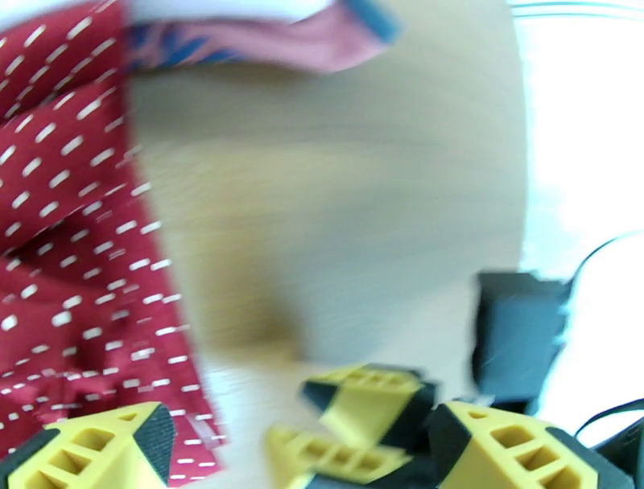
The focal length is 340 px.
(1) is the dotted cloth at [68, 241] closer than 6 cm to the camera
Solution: No
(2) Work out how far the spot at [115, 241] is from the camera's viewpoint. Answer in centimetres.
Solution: 12.7 cm
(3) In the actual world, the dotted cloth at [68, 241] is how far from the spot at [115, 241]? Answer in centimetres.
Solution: 2.2 cm
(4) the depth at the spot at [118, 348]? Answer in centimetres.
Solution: 13.4 cm
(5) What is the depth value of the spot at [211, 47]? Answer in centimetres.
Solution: 11.6 cm
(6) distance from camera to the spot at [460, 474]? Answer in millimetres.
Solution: 69 mm
